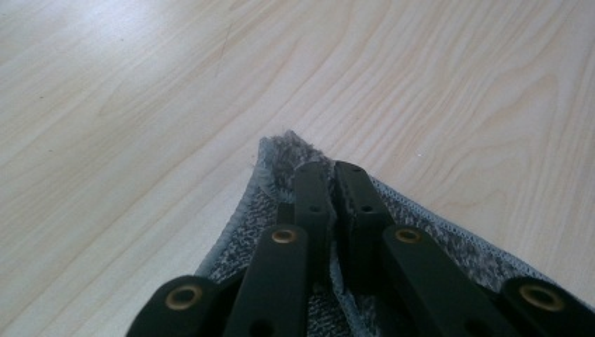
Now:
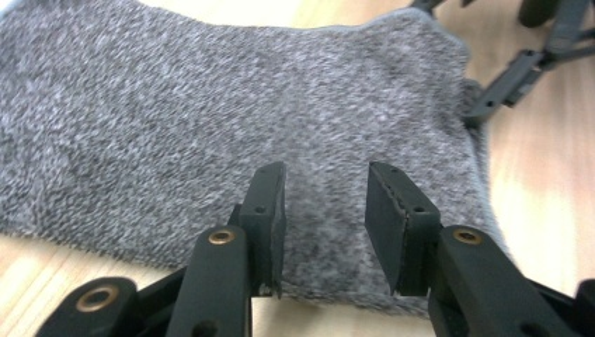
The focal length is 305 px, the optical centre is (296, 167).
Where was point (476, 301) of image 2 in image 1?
on the gripper
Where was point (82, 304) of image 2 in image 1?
on the gripper
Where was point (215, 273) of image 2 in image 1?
on the gripper
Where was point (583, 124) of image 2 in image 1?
out of view
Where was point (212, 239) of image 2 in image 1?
on the gripper
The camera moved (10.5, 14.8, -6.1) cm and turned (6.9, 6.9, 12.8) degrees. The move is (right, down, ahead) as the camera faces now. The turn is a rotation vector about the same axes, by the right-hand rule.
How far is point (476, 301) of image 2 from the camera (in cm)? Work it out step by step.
Match in image 1: it moves with the camera, so can't triangulate
Depth by eye ≈ 5.1 cm
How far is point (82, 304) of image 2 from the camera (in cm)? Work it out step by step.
Match in image 1: it moves with the camera, so can't triangulate
Depth by eye ≈ 5.3 cm
